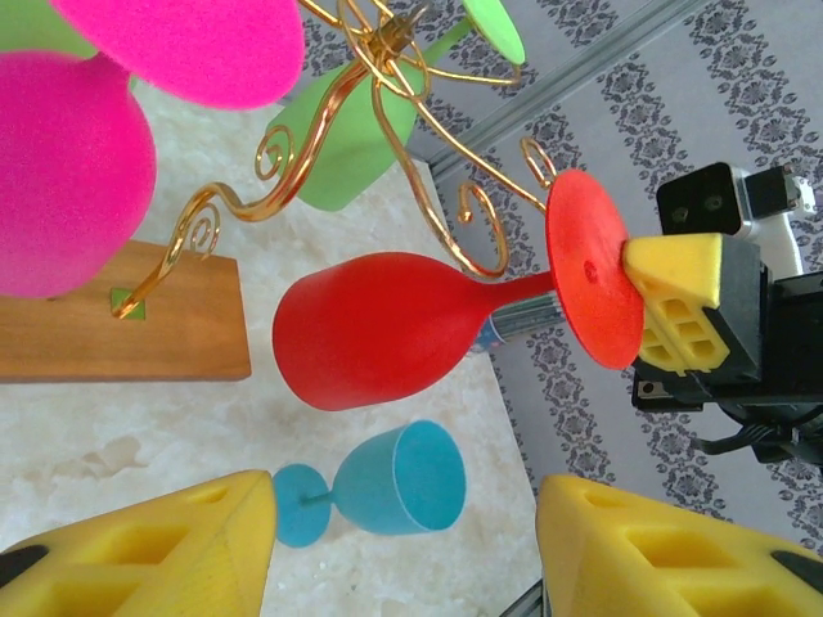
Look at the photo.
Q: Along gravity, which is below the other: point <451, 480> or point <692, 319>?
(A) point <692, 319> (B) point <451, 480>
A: B
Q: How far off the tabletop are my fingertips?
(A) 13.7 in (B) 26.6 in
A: A
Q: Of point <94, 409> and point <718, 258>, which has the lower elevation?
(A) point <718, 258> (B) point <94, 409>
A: B
